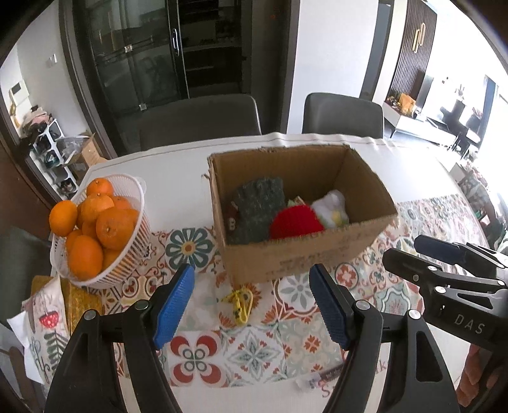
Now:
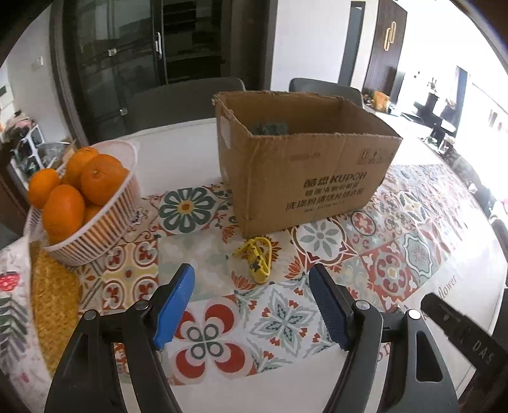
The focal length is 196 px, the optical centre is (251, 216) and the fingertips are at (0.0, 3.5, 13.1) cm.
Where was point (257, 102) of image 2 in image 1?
[252, 160]
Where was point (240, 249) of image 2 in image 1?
[227, 298]
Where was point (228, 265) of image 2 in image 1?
[218, 307]
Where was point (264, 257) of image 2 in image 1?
[245, 306]
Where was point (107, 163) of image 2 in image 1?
[116, 222]
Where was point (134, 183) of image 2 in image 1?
[144, 220]
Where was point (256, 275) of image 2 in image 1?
[236, 320]
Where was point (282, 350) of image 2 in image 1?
[248, 375]
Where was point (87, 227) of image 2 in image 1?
[106, 273]
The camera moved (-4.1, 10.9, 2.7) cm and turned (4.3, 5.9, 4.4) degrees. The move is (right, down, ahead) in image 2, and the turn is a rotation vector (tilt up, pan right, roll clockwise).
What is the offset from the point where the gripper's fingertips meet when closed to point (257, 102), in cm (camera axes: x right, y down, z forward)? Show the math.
Same point in image 1: (252, 160)
Lens distortion: too large to triangulate
Depth by eye ≈ 25.3 cm
Right of the camera ≈ 0.9 cm
Down from the camera ≈ -16.7 cm
Offset = (right, down, depth) - fingertips = (0.9, -16.7, 25.3) - (0.0, 3.5, 13.1) = (0.9, -20.2, 12.2) cm
Between the fingers? no
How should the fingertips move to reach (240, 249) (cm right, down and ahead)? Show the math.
Same point in image 1: (227, 298)
Lens distortion: too large to triangulate
Depth by eye ≈ 23.8 cm
Right of the camera = (x - centre x) · depth / focal length = (240 - 251) · 23.8 / 196 = -1.3 cm
Down from the camera = (y - centre y) · depth / focal length = (249 - 216) · 23.8 / 196 = 4.0 cm
Offset = (right, down, depth) - fingertips = (-1.3, 4.0, 23.8) - (0.0, 3.5, 13.1) = (-1.3, 0.5, 10.7) cm
Between the fingers? no
